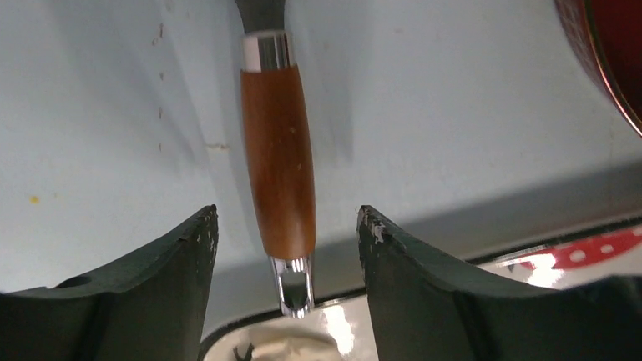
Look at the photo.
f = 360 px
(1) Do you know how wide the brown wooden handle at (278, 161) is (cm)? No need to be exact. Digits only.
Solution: 2
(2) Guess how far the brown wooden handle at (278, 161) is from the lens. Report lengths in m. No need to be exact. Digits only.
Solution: 0.13
